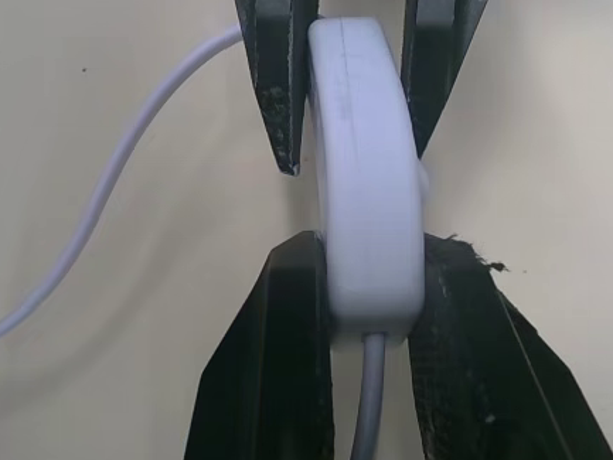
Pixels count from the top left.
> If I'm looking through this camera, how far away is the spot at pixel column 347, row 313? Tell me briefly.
The distance from the camera to the spot at pixel column 347, row 313 is 7.3 centimeters.
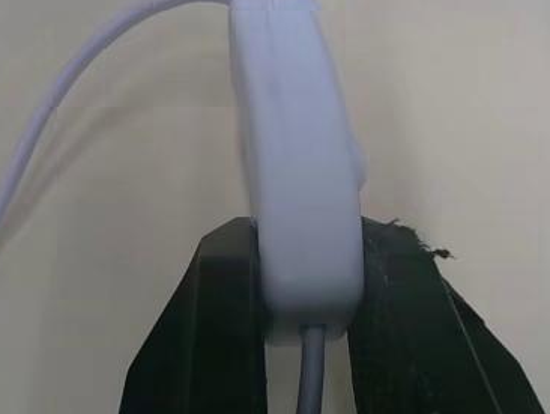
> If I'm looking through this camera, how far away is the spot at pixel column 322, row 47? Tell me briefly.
The distance from the camera to the spot at pixel column 322, row 47 is 9.1 centimeters.
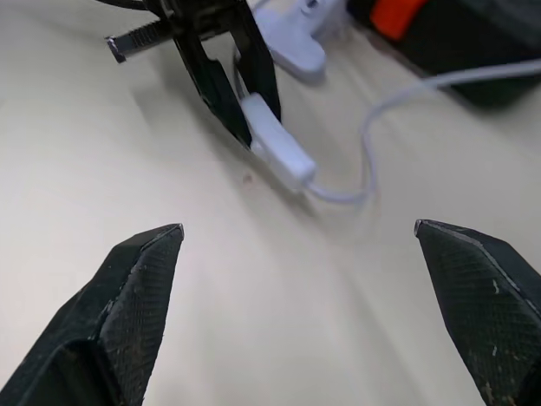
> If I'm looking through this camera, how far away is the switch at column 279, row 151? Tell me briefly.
The distance from the camera to the switch at column 279, row 151 is 19.3 centimeters.
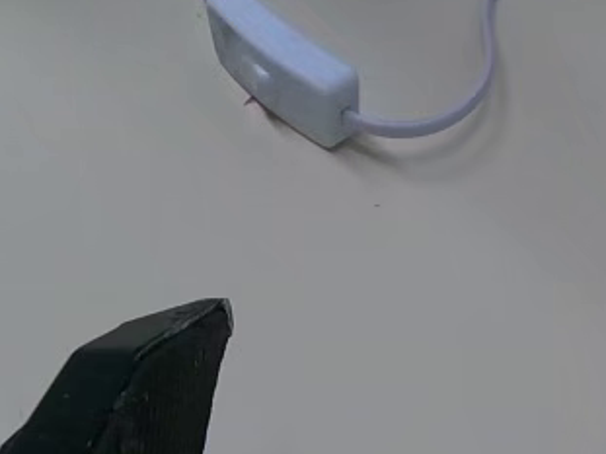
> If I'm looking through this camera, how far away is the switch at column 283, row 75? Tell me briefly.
The distance from the camera to the switch at column 283, row 75 is 22.4 centimeters.
